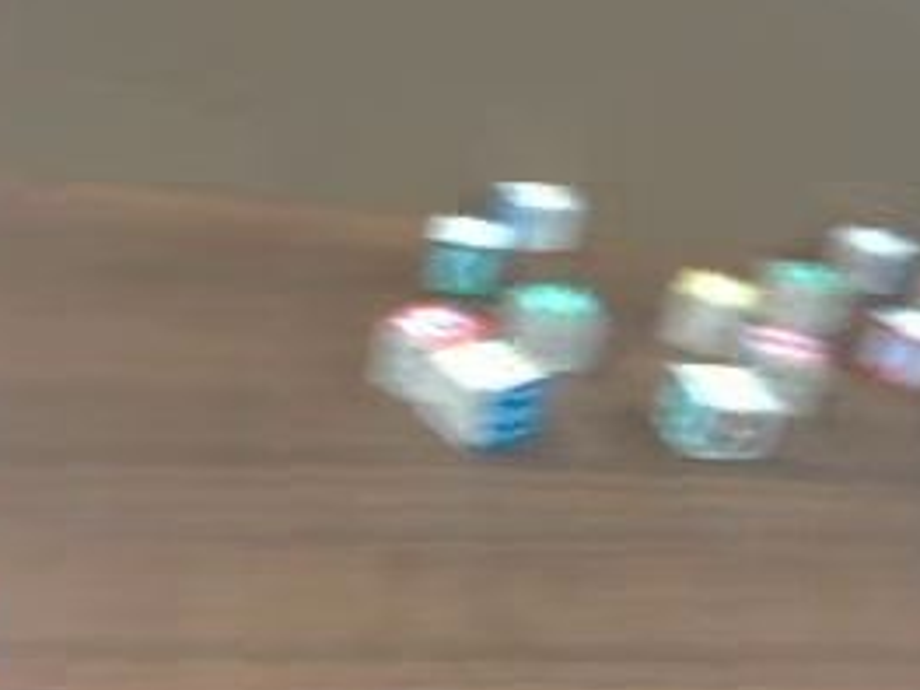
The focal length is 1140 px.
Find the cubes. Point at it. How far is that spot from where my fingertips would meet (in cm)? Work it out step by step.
Where the fingertips would meet: pixel (506, 658), depth ~ 9.5 cm
Cubes: pixel (725, 408), depth ~ 47.4 cm
Ahead = object depth - fingertip depth = 47.4 - 9.5 = 37.9 cm
Right of the fingertips ~ 8.8 cm
Down from the fingertips ~ 3.0 cm
Distance = sqrt(ahead**2 + right**2 + down**2) = sqrt(37.9**2 + 8.8**2 + 3.0**2) = 39.0 cm
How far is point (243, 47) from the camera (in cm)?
58.6
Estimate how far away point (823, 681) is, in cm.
37.6
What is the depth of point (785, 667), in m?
0.38
